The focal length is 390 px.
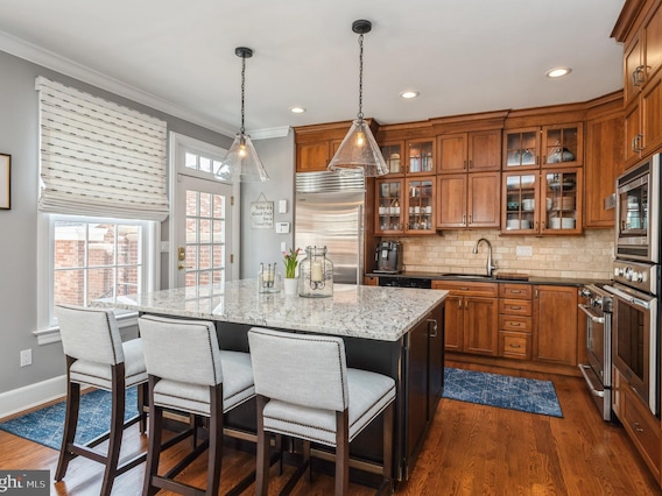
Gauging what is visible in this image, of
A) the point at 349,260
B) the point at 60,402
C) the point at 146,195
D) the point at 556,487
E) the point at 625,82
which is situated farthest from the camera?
the point at 349,260

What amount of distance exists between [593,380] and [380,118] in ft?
10.5

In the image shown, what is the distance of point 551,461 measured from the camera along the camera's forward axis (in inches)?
87.0

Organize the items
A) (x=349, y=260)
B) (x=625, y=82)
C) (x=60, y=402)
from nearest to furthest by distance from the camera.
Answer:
1. (x=625, y=82)
2. (x=60, y=402)
3. (x=349, y=260)

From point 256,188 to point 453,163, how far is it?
2.40 meters

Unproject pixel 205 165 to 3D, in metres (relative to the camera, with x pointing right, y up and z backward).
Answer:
(-1.42, 0.94, -4.51)

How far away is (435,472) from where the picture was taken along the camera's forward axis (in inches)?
83.3

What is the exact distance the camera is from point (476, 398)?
3.13 meters

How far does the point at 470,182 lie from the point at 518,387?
7.06ft

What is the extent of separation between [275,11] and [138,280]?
2.71 meters

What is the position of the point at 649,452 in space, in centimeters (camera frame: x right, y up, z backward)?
(166, -106, -199)

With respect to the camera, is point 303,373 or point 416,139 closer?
point 303,373

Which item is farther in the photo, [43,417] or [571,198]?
[571,198]

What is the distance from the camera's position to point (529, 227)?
4.12m

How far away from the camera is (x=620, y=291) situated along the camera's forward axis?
91.1 inches

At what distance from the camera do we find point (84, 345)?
6.30 feet

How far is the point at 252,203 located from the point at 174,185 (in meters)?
1.15

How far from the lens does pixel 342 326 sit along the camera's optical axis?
1.66 m

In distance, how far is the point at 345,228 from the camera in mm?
4540

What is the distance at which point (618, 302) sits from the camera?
241cm

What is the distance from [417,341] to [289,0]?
2.06m

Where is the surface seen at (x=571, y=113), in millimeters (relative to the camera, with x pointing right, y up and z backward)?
(2433, 1359, -3882)

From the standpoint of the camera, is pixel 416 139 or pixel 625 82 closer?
pixel 625 82
